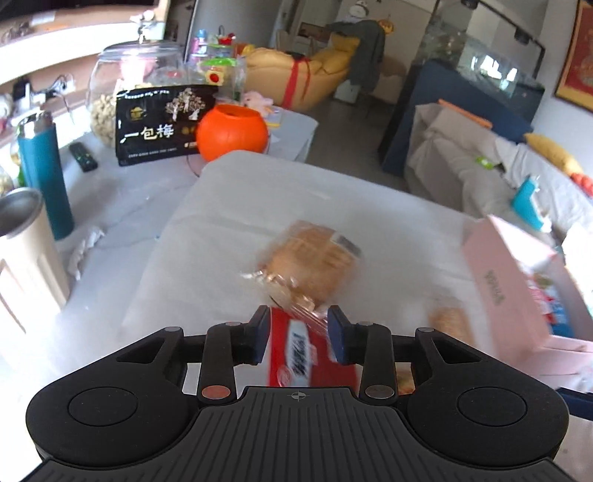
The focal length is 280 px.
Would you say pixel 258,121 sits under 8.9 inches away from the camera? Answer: No.
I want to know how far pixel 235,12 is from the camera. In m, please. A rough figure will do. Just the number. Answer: 2.57
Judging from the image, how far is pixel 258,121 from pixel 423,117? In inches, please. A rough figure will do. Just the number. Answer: 55
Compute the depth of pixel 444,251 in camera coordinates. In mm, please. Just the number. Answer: 327
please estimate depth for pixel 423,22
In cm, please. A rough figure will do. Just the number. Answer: 311
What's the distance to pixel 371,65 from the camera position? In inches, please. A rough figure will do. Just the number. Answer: 57
